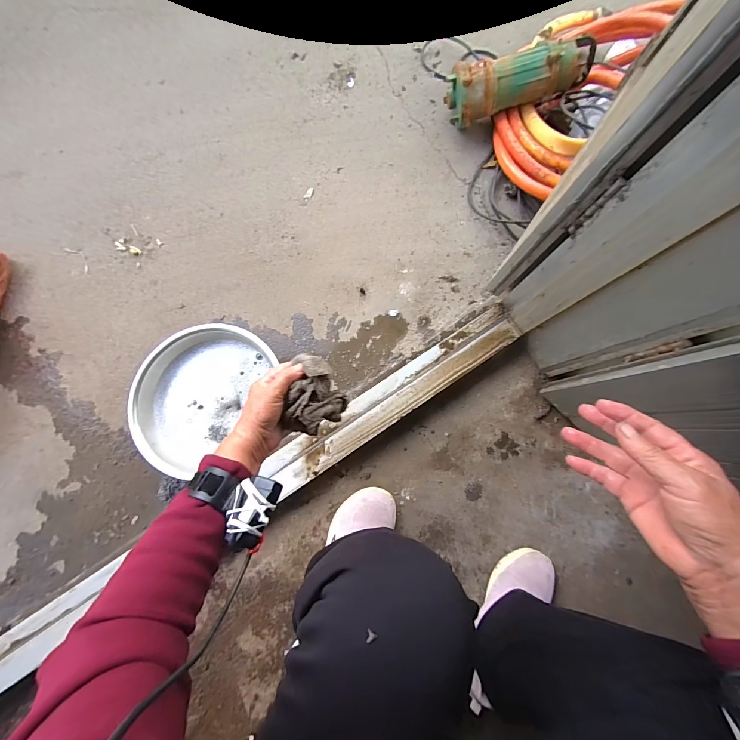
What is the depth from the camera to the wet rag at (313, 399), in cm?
45.1
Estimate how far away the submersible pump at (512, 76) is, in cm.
83.1
